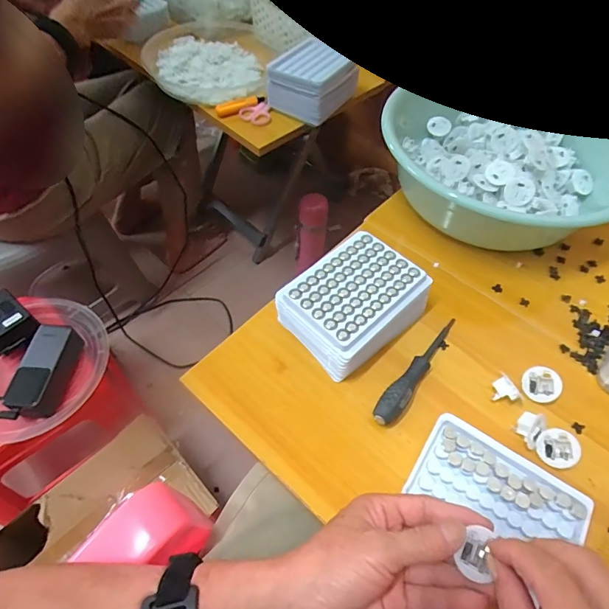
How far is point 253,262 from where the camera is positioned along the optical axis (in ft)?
3.396

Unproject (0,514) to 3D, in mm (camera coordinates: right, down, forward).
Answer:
(-421, 291, 577)

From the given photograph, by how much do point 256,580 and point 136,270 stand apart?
764 mm

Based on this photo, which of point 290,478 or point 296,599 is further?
point 290,478

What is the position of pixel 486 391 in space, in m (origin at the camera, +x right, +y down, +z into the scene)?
(0.175, 0.084, 0.401)

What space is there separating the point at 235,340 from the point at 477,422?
0.242m

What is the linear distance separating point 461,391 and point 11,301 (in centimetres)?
61.3

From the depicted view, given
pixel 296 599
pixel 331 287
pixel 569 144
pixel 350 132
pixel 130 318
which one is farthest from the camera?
pixel 350 132

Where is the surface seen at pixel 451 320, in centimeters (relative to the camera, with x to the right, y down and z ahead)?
(15.4, 1.7, 43.6)

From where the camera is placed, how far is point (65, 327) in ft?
1.965

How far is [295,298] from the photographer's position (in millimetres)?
389

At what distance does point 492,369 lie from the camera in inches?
16.32

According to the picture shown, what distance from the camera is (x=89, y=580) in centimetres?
26.7

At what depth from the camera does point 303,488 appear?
35.0cm

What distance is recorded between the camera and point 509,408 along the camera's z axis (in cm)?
38.9

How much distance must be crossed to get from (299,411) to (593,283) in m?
0.357

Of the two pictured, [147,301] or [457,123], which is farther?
[147,301]

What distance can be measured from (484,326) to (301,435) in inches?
8.77

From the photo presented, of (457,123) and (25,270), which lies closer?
(457,123)

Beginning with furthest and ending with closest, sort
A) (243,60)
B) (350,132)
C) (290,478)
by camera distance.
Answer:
(350,132), (243,60), (290,478)

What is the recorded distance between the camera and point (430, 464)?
351 mm

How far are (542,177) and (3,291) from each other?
2.390ft

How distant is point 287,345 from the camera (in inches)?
16.52
